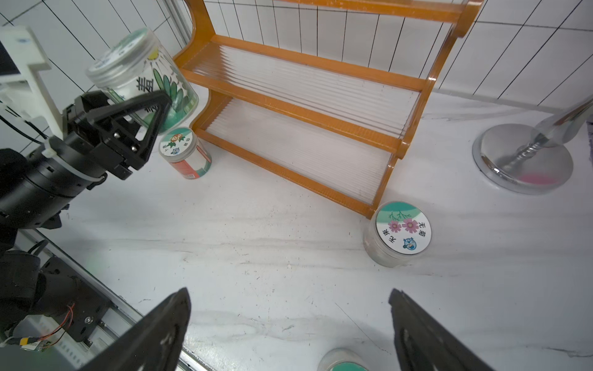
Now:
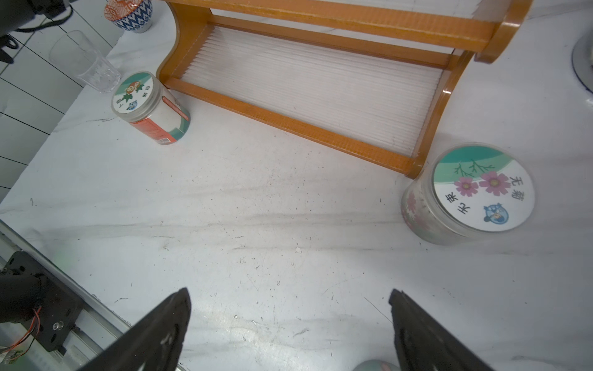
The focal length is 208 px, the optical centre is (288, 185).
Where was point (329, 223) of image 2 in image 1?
[312, 247]
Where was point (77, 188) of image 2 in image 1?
[111, 208]
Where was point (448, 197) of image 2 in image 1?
[384, 232]
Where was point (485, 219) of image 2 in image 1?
[404, 246]
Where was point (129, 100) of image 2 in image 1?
[173, 146]
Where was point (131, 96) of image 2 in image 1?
[174, 144]
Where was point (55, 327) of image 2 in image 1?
[86, 321]
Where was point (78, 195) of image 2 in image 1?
[111, 213]
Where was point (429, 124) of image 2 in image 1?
[381, 184]
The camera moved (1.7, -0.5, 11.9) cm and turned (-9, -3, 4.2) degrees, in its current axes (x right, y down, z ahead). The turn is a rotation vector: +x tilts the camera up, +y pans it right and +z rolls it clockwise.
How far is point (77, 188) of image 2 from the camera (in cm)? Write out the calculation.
In image 1: (111, 208)
Lens distortion: small
Without the rotation = (111, 208) rotated by (9, 3, -4.2) degrees = (131, 187)
Parallax in x = 131 - 77 = 54 px
Pixels from centre = 131 - 288 = -157 px
Depth = (focal length × move right - pixels from centre × move ahead) / parallax = (208 × 1.7 - (-157) × 11.9) / 54 = (353.6 - (-1868.3)) / 54 = 2221.9 / 54 = 41.1 cm
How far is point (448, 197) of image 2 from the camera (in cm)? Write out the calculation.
In image 1: (384, 232)
Lens distortion: small
Without the rotation = (384, 232) rotated by (9, 3, -4.2) degrees = (397, 192)
Parallax in x = 397 - 448 = -51 px
Pixels from centre = 397 - 288 = 109 px
Depth = (focal length × move right - pixels from centre × move ahead) / parallax = (208 × 1.7 - 109 × 11.9) / (-51) = (353.6 - 1297.1) / (-51) = -943.5 / (-51) = 18.5 cm
